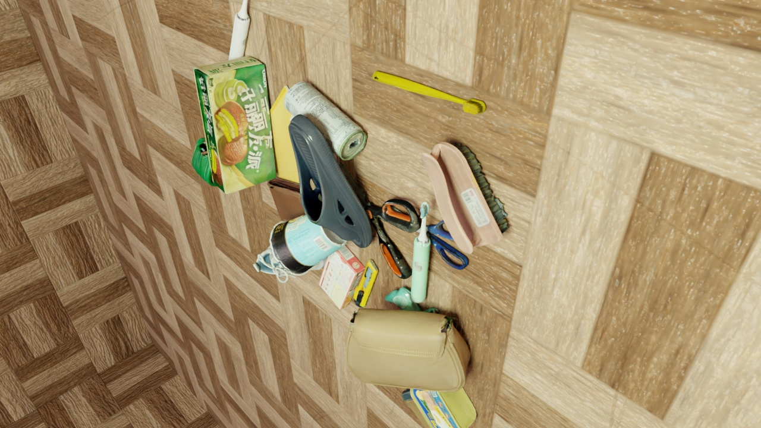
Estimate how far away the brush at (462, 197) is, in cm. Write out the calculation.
Edges: (434, 145), (483, 246)
Real span across the view ≈ 14.4 cm
Span in the image = √((483 − 434)² + (246 − 145)²) = 112 px
Focal length ≈ 550 px
Distance = focal length × real span / span in the image = 550 × 14.4 / 112 = 70.7 cm
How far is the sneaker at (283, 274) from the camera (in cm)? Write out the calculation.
Edges: (257, 254), (320, 269)
Real span across the view ≈ 13.9 cm
Span in the image = √((320 − 257)² + (269 − 254)²) = 65 px
Distance = focal length × real span / span in the image = 550 × 13.9 / 65 = 117.6 cm
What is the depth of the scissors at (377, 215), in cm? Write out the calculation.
Edges: (343, 165), (399, 277)
Real span across the view ≈ 20.9 cm
Span in the image = √((399 − 343)² + (277 − 165)²) = 125 px
Distance = focal length × real span / span in the image = 550 × 20.9 / 125 = 92.0 cm
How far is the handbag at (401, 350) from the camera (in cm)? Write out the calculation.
Edges: (346, 343), (470, 355)
Real span across the view ≈ 20.7 cm
Span in the image = √((470 − 346)² + (355 − 343)²) = 125 px
Distance = focal length × real span / span in the image = 550 × 20.7 / 125 = 91.1 cm
